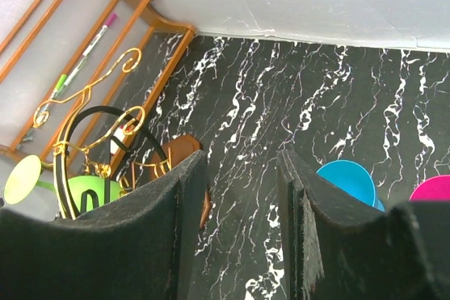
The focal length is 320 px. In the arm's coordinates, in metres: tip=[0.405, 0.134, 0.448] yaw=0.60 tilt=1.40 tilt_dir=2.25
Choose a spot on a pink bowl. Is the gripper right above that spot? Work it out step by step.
Pink bowl: pixel (440, 187)
Going straight down, the gripper lands at: (364, 249)
Error right in the picture ≈ 0.110 m
Error up in the picture ≈ 0.042 m
Picture right, in the arm's axes = (cos(yaw), sin(yaw)) = (cos(0.60), sin(0.60)) = (0.825, 0.565)
Picture up, in the arm's axes = (-sin(yaw), cos(yaw)) = (-0.565, 0.825)
Move = error right × picture right + error up × picture up = 0.110 × (0.825, 0.565) + 0.042 × (-0.565, 0.825) = (0.067, 0.097) m
Goal = tip + move = (0.405, 0.134) + (0.067, 0.097) = (0.472, 0.231) m
Length of the move = √(0.067² + 0.097²) = 0.118 m
Lined up (within 0.02 m)? 0.118 ≥ 0.02, so no
